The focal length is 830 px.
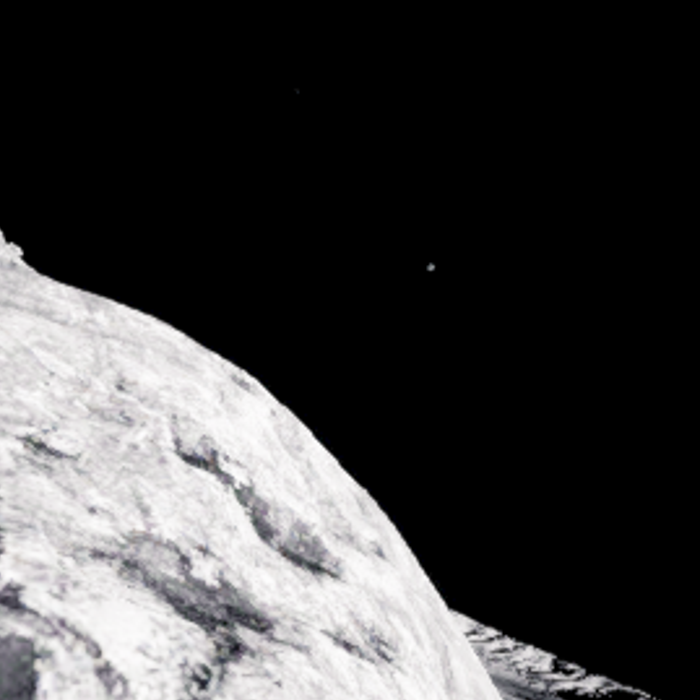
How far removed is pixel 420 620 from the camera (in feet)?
19.4

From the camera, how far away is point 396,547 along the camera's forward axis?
6.59 m

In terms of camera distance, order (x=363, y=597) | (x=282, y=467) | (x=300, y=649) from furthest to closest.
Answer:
(x=282, y=467) > (x=363, y=597) > (x=300, y=649)

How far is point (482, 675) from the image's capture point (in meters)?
6.68

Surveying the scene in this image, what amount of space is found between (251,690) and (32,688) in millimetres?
1030

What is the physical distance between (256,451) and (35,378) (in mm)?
1633

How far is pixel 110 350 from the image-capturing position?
16.9 feet

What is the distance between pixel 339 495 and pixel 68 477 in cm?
268

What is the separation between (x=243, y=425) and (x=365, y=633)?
1.57 m

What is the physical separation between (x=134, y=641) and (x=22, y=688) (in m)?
0.57

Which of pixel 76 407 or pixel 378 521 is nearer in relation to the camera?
pixel 76 407

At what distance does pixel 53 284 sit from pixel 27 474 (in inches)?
86.3

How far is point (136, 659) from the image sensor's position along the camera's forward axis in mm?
3123

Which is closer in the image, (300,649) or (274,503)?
(300,649)

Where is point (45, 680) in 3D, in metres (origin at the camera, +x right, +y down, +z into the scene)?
(-1.09, 1.19, 2.77)

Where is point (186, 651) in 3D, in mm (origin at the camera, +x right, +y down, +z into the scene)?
(-688, 1265, 3350)

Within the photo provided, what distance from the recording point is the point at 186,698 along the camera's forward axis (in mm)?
3153

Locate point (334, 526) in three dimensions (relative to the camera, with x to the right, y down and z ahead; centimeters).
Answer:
(-15, 123, 577)

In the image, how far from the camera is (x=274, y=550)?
4.92 metres

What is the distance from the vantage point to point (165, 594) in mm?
3618

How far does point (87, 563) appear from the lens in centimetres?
341

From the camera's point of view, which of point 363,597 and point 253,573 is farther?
point 363,597

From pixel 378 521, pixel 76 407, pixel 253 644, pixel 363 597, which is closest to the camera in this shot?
pixel 253 644
